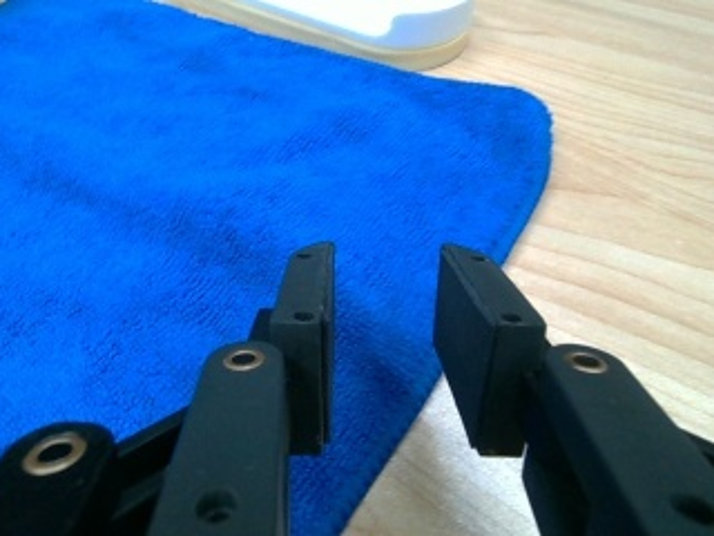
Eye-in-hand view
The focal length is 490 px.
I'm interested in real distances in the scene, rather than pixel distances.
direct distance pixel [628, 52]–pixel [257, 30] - 17.7 cm
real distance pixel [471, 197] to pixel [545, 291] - 4.2 cm
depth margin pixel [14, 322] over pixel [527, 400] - 6.6 cm
